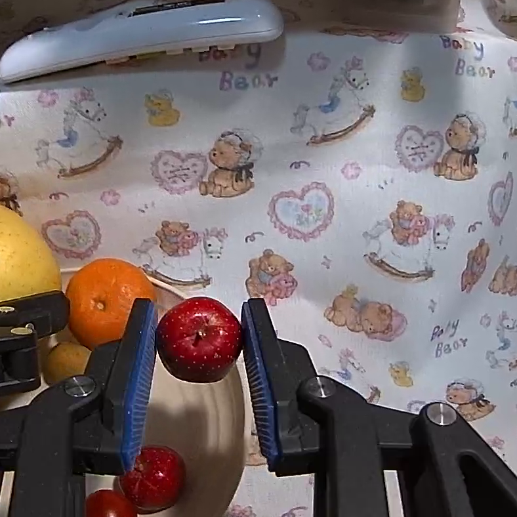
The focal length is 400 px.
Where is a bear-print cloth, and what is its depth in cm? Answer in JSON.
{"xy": [393, 187], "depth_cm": 19.9}
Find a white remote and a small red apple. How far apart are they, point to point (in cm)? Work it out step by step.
White remote: pixel (138, 27), depth ≈ 16.2 cm
Small red apple: pixel (197, 336), depth ≈ 10.6 cm
Difference across the image ≈ 11.5 cm
Depth difference = 16.2 - 10.6 = 5.6 cm
Distance = √(difference across the image² + depth difference²) = √(11.5² + 5.6²) = 12.8 cm
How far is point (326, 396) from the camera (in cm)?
7.2
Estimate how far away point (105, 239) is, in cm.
22.7
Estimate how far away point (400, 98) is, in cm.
18.7
